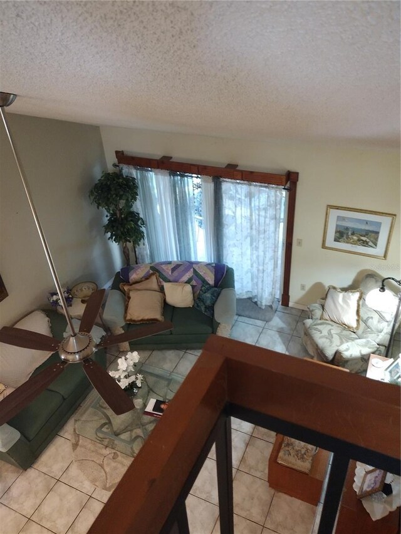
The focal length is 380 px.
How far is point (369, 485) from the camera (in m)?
2.346
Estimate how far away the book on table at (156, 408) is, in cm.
361.1
